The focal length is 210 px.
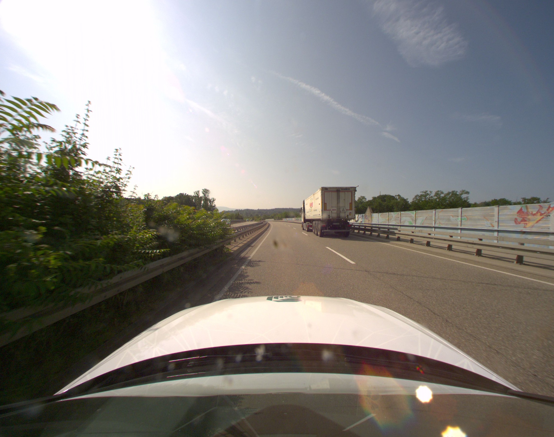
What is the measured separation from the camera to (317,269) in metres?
6.18

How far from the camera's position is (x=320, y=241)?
13.6 meters

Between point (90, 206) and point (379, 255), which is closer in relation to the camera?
point (90, 206)

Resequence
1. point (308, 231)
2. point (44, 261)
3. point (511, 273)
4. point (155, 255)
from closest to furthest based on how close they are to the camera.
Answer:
point (44, 261), point (155, 255), point (511, 273), point (308, 231)

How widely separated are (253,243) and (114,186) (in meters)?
9.83

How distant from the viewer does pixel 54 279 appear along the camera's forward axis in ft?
6.21

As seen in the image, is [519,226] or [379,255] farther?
[519,226]

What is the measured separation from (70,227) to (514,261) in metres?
10.7

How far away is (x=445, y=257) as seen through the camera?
7.80 meters

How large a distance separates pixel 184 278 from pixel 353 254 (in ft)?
21.3

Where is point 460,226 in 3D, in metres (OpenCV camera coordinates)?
(10.34, 0.50, 11.91)

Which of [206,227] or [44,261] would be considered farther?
[206,227]

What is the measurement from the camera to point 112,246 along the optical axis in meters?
2.50

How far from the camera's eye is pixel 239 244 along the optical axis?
11440 mm

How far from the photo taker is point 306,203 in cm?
2420

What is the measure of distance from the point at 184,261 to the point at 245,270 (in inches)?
70.0

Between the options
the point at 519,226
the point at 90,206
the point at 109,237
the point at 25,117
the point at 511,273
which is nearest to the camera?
the point at 25,117

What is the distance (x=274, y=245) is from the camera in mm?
11696

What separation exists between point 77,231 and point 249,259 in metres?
5.86

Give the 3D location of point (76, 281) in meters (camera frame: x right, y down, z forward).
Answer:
(-2.23, 0.69, 2.27)

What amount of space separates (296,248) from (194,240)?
574 centimetres

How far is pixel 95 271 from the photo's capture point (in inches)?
83.0

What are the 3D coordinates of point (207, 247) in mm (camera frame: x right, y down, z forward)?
(-2083, 851, 5912)
